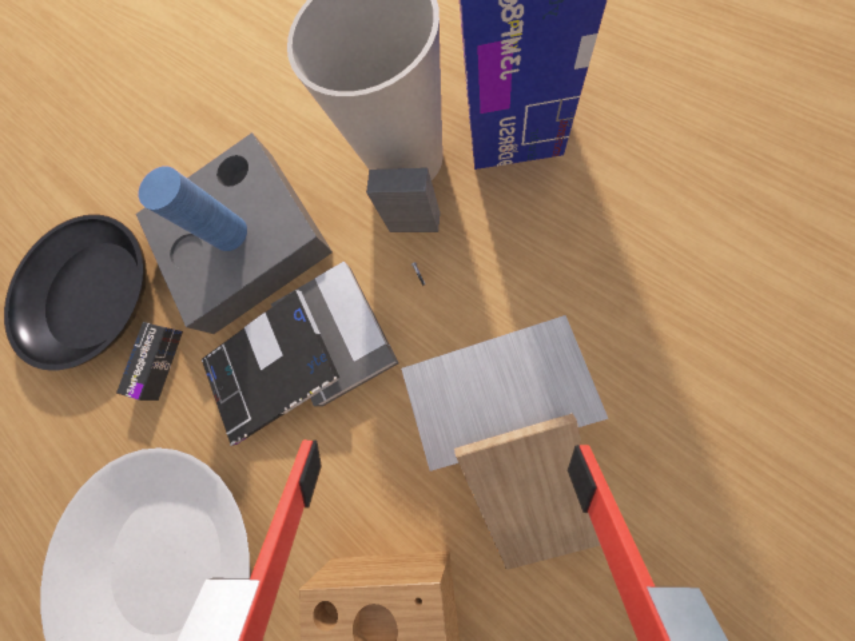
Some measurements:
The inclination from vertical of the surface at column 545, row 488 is 46 degrees.
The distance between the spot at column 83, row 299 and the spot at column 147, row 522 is 20.7 cm.
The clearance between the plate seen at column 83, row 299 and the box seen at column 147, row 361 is 1.3 cm.
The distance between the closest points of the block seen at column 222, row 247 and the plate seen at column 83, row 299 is 1.5 cm.
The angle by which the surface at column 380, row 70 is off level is 83 degrees.
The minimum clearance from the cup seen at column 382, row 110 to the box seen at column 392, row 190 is 1.2 cm.
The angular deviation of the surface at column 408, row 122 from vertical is 7 degrees.
